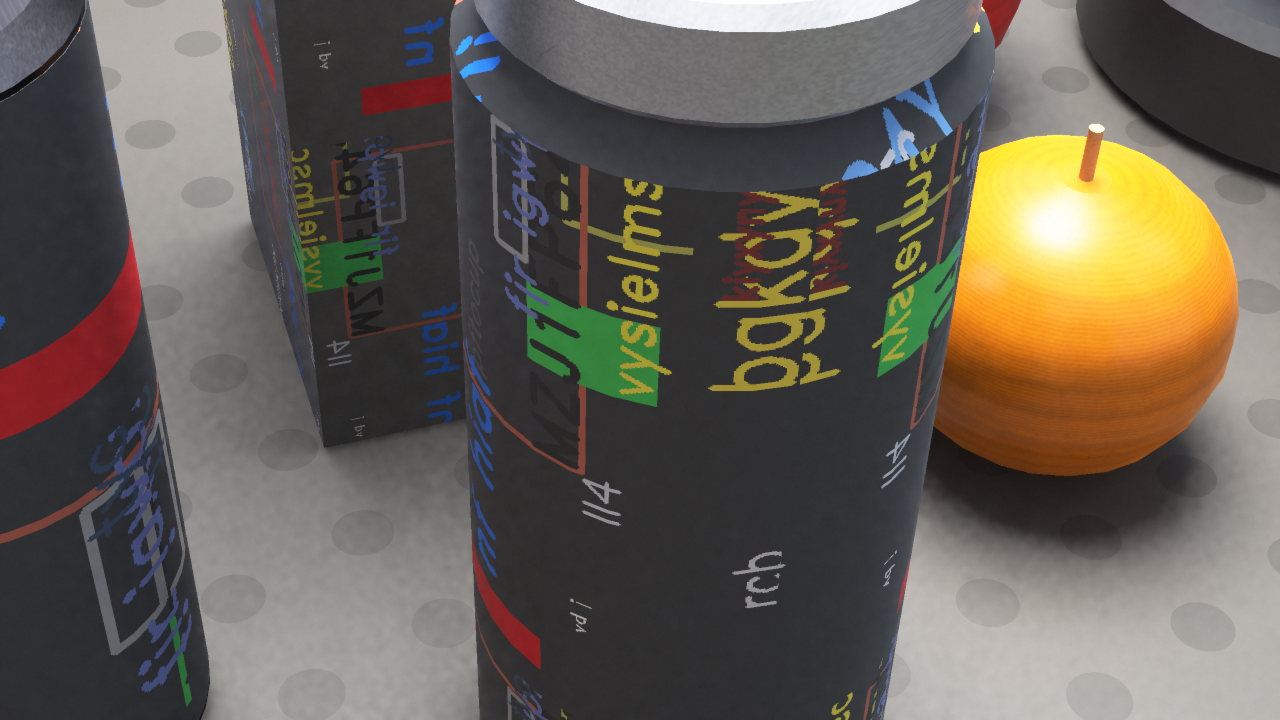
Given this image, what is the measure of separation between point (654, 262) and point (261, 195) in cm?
18.2

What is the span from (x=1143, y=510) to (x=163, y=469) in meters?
0.176

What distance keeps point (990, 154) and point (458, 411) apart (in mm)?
107

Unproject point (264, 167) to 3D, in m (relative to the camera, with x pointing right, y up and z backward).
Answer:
(-0.069, 0.035, -0.367)

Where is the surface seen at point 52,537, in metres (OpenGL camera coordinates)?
(-0.077, -0.023, -0.263)

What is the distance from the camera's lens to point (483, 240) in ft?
0.770

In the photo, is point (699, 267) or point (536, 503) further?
point (536, 503)

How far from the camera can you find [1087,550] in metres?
0.353

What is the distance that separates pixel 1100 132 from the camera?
0.331 m

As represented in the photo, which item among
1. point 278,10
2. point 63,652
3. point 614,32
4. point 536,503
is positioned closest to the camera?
point 614,32

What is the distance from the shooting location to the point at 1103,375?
33.0 cm

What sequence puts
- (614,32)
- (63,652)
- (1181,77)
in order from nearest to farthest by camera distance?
(614,32)
(63,652)
(1181,77)

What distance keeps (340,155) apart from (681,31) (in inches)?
5.30

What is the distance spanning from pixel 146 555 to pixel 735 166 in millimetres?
117

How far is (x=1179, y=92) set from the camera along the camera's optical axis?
43.6 centimetres

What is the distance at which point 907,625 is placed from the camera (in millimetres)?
339

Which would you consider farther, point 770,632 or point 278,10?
point 278,10

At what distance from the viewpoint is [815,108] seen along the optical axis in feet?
0.682

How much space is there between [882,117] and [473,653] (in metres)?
0.149

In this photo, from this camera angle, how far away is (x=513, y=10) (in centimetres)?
21.2

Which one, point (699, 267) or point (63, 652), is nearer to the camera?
point (699, 267)

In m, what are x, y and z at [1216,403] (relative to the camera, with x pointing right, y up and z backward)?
(0.109, -0.008, -0.382)

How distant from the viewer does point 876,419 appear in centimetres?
24.2
